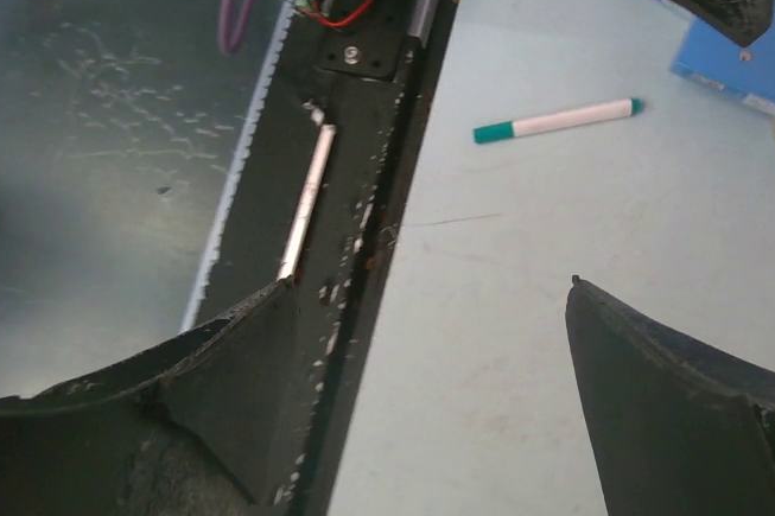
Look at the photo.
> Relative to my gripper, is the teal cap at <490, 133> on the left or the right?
Right.
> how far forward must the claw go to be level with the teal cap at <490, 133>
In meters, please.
Approx. 0.221 m.
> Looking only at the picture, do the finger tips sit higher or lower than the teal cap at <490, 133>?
The finger tips are lower in the picture.
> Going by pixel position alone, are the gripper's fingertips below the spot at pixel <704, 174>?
Yes.
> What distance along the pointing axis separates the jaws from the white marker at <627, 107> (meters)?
About 0.221 m.
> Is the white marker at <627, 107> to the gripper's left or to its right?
For the white marker at <627, 107>, it's right.
